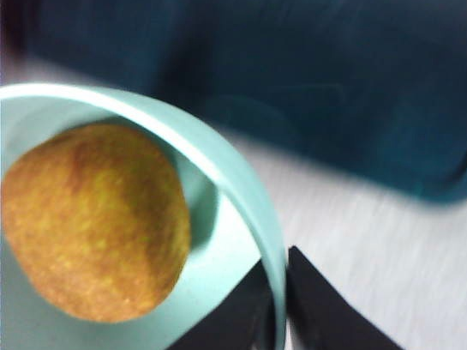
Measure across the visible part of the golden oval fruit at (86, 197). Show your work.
Actual size ≈ 6.0 cm
Opposite edges: (54, 136), (147, 312)
Apparent size = √((147 - 54)² + (312 - 136)²) = 199 px
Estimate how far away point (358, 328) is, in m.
0.08
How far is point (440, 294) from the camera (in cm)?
22.2
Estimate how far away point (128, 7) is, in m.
0.20
